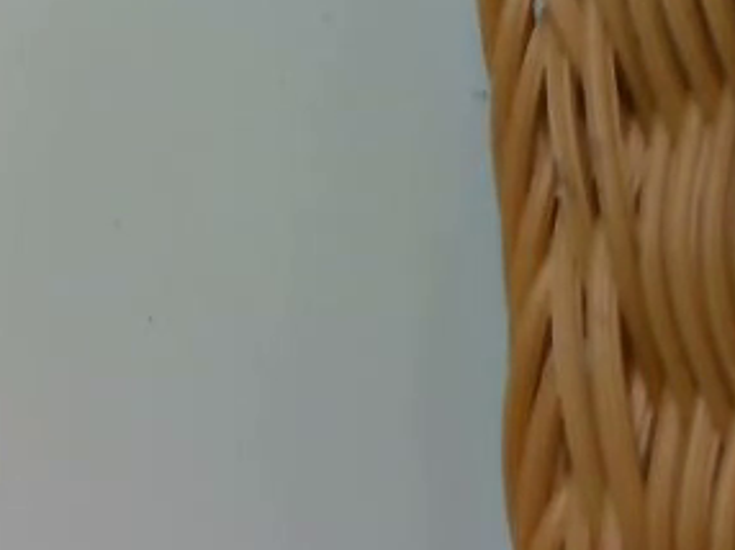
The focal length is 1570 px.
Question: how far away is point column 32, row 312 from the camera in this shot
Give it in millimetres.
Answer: ~287 millimetres

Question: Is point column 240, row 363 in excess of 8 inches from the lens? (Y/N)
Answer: Y

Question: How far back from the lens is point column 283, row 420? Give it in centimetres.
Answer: ~31 centimetres

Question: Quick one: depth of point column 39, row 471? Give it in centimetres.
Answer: ~28 centimetres

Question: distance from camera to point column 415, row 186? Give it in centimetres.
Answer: ~34 centimetres

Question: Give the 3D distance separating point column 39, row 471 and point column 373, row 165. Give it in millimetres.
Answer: ~101 millimetres

